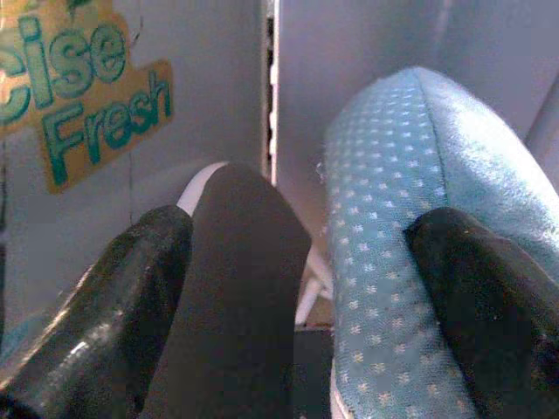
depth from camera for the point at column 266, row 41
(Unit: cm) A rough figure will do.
Roughly 45 cm from the viewpoint.
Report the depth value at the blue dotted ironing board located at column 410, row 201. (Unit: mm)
113 mm, roughly.
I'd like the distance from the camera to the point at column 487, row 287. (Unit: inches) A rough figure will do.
3 in or so.
